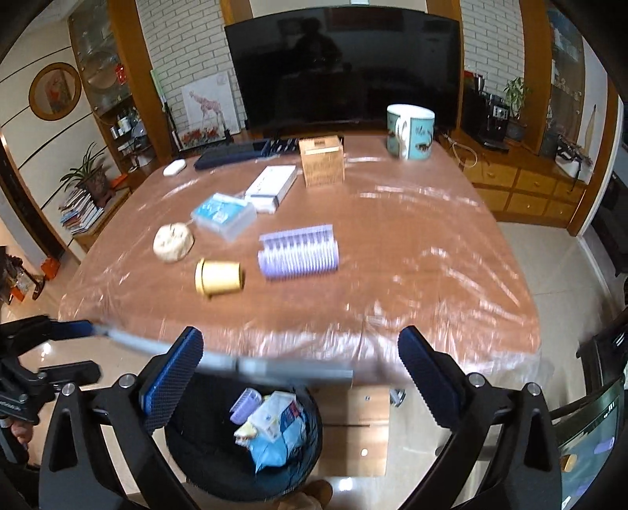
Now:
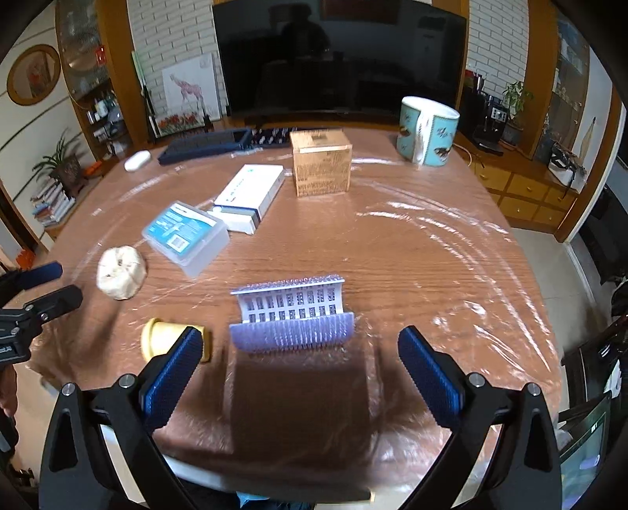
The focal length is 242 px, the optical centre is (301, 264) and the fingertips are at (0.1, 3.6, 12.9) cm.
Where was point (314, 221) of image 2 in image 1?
[319, 202]
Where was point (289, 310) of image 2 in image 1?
[297, 249]
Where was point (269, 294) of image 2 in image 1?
[284, 240]
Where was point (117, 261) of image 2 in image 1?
[170, 233]
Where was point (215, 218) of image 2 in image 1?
[246, 202]
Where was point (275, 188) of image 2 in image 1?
[290, 181]
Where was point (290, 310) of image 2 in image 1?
[298, 249]
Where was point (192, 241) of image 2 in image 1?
[230, 216]
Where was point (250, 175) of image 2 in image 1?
[270, 173]
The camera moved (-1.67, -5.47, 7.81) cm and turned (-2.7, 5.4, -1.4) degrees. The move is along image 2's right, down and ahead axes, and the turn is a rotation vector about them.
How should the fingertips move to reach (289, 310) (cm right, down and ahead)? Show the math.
In image 1: (297, 249)
Lens distortion: small
Without the rotation = (297, 249) rotated by (2.7, -5.4, 1.4) degrees = (275, 237)
Shift in y = 237 - 310 = -73 px
Pixels from centre = 237 - 264 = -27 px
Depth = (focal length * move down - pixels from centre * move ahead) / shift = (242 * (-5.47) - (-27) * 7.81) / (-73) = (-1323.74 - (-210.87)) / (-73) = -1112.87 / (-73) = 15.2 cm
Right of the camera = (x - centre x) * depth / focal length = (289 - 301) * 15.2 / 242 = -0.8 cm
Down from the camera = (y - centre y) * depth / focal length = (310 - 264) * 15.2 / 242 = 2.9 cm
Offset = (right, down, depth) - fingertips = (-0.8, 2.9, 15.2) - (0.1, 3.6, 12.9) = (-0.9, -0.7, 2.3) cm
Would closing now pinch that exact spot? no
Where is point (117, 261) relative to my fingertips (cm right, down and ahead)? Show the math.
In image 1: (170, 233)
Lens distortion: too large to triangulate
Depth: about 18.0 cm
Right of the camera: about -17.5 cm
Down from the camera: about -0.2 cm
Offset = (right, down, depth) - fingertips = (-17.5, -0.2, 18.0) - (0.1, 3.6, 12.9) = (-17.6, -3.8, 5.1) cm
Would closing now pinch that exact spot? no
